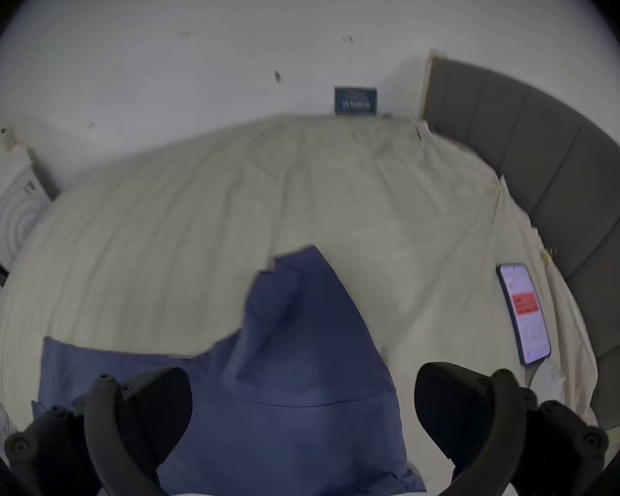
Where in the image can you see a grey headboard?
(575,207)

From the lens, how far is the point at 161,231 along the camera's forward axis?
0.346 metres

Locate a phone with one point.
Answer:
(522, 314)

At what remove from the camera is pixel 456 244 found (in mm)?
293

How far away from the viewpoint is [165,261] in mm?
302

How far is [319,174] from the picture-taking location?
424 mm

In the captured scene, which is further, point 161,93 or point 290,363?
point 161,93

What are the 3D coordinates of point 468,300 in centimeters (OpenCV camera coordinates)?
(21.2, 6.7, 23.6)

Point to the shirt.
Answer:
[296,364]

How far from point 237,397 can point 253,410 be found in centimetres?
2.3

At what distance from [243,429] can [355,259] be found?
246 millimetres

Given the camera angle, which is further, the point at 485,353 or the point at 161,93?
the point at 161,93

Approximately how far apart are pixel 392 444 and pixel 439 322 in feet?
0.491

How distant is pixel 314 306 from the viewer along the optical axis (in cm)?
24.1

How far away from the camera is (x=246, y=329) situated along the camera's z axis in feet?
0.723

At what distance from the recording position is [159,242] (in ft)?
1.082

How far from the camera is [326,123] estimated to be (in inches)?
25.31

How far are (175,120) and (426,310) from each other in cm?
109.4

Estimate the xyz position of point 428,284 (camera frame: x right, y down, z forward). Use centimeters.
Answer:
(15.6, 4.6, 25.7)

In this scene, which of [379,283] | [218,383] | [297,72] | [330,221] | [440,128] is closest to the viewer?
[218,383]
